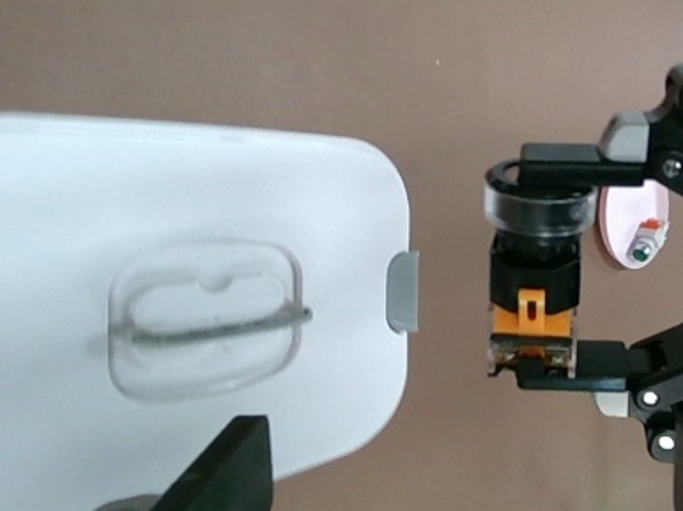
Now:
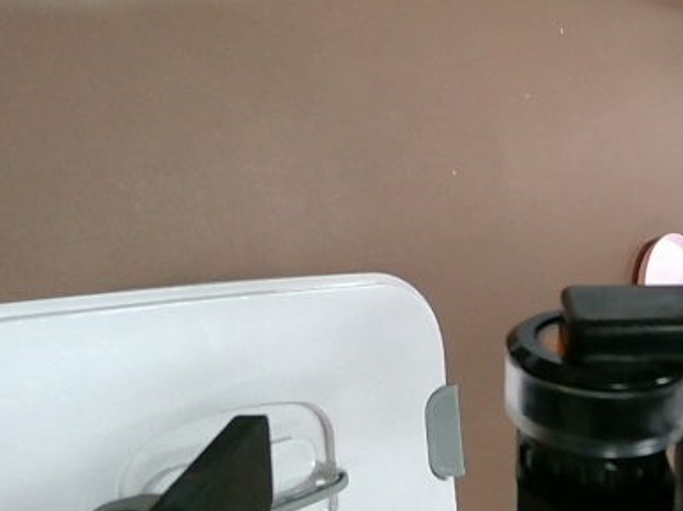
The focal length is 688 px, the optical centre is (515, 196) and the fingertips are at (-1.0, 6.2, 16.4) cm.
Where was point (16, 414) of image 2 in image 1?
[17, 214]
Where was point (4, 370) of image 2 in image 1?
[8, 174]
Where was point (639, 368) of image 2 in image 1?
[562, 189]
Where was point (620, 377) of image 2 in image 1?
[550, 193]
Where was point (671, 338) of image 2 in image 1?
[580, 172]
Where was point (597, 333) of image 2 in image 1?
[537, 168]
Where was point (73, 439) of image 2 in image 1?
[68, 244]
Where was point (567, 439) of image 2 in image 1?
[518, 227]
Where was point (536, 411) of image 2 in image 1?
[503, 213]
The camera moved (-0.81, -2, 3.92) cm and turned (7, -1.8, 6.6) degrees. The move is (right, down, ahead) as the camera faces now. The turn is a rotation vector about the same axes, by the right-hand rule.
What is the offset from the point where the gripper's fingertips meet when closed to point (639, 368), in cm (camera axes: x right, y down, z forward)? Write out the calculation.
Same point in image 1: (562, 189)
Lens distortion: small
Without the rotation = (562, 189) rotated by (-7, 1.8, -6.6) degrees = (588, 267)
Parallax in y = 267 - 368 = -101 px
Pixels from centre = 267 - 196 = 71 px
Depth = (focal length * move down - pixels from centre * move ahead) / parallax = (688 * (-2) - 71 * 3.92) / (-101) = (-1376 - 278.32) / (-101) = -1654.32 / (-101) = 16.4 cm
Right of the camera = (x - centre x) * depth / focal length = (639 - 515) * 16.4 / 688 = 3.0 cm
Down from the camera = (y - centre y) * depth / focal length = (368 - 196) * 16.4 / 688 = 4.1 cm
Offset = (right, down, depth) - fingertips = (3.0, 4.1, 16.4) - (-1.0, 6.2, 16.4) = (4.0, -2.1, 0.0) cm
If I closed now, would that point be between the fingertips? no
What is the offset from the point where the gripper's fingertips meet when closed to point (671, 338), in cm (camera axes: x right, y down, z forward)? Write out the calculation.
Same point in image 1: (580, 172)
Lens distortion: small
Without the rotation = (580, 172) rotated by (-7, 1.8, -6.6) degrees = (604, 247)
Parallax in y = 247 - 338 = -91 px
Pixels from centre = 247 - 196 = 51 px
Depth = (focal length * move down - pixels from centre * move ahead) / parallax = (688 * (-2) - 51 * 3.92) / (-91) = (-1376 - 199.92) / (-91) = -1575.92 / (-91) = 17.3 cm
Right of the camera = (x - centre x) * depth / focal length = (671 - 515) * 17.3 / 688 = 3.9 cm
Down from the camera = (y - centre y) * depth / focal length = (338 - 196) * 17.3 / 688 = 3.6 cm
Offset = (right, down, depth) - fingertips = (3.9, 3.6, 17.3) - (-1.0, 6.2, 16.4) = (4.9, -2.6, 0.9) cm
If I closed now, would that point be between the fingertips? no
